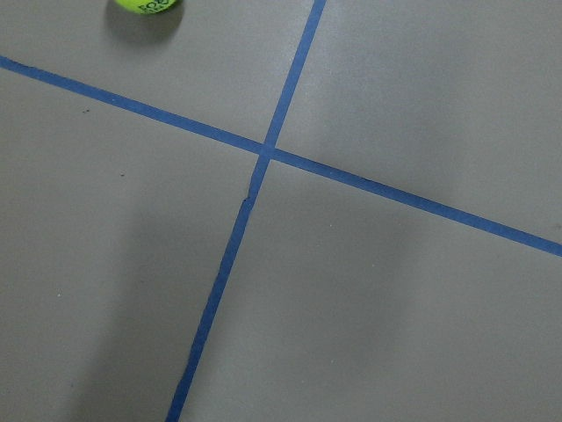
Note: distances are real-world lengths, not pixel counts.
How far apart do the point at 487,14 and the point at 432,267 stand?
9.18 inches

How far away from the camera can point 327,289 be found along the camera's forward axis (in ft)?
1.116

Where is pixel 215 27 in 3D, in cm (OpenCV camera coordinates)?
(-5.9, -16.1, 36.0)

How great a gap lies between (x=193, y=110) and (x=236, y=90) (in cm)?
4.1

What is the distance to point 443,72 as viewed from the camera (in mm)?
359

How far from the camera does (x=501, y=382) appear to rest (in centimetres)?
33.5

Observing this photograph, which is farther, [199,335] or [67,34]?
[67,34]

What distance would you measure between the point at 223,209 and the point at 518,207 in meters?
0.253

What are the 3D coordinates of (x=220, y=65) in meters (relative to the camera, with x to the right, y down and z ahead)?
(-0.054, -0.127, 0.357)

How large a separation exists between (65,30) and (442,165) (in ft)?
1.153

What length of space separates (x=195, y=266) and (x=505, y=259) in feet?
0.861

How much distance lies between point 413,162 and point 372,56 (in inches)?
3.95

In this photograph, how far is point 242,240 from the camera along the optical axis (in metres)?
0.343

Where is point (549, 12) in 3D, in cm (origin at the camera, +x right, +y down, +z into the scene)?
(24.2, -17.8, 36.6)

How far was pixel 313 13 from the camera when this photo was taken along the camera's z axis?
36.2 centimetres

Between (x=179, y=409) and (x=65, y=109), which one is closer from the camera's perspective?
(x=179, y=409)

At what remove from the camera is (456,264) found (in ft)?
1.128

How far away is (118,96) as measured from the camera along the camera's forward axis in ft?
1.158

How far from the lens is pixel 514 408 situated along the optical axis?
0.333 m

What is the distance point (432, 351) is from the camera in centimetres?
33.7
